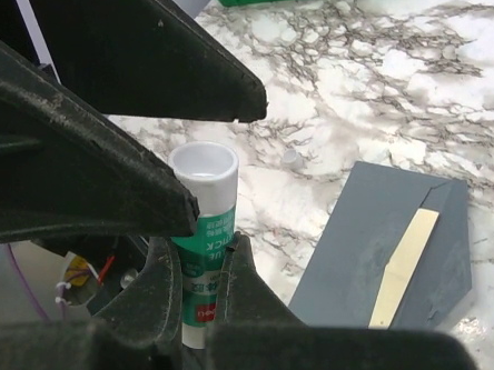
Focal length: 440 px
[request] how wide the envelope at [382, 199] is? Report lengths in inches.
[reply] 6 in.
[request] What's the distance from my viewpoint to the envelope at [382, 199]? Report lengths in inches.
[reply] 19 in.
[request] What depth would a depth sensor at the camera report for the glue stick at [204, 166]? Report lengths in inches.
[reply] 5 in.
[request] Estimate the true distance between the envelope at [382, 199] and the glue stick at [204, 166]. Report lengths in inches.
[reply] 16 in.
